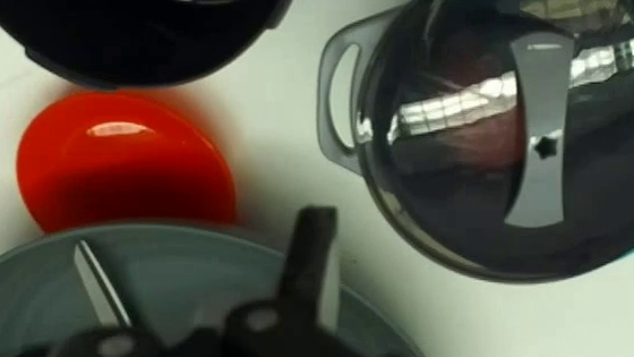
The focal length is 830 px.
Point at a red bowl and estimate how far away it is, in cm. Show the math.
Location: (121, 163)
Opposite edges: (14, 164), (223, 155)
Apparent size = √((223 - 14)² + (164 - 155)²) = 209 px
Actual size ≈ 8.9 cm
Distance = focal length · actual size / apparent size = 830 · 8.9 / 209 = 35.3 cm
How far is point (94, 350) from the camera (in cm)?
10.6
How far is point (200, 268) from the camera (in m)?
0.365
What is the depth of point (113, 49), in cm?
27.9
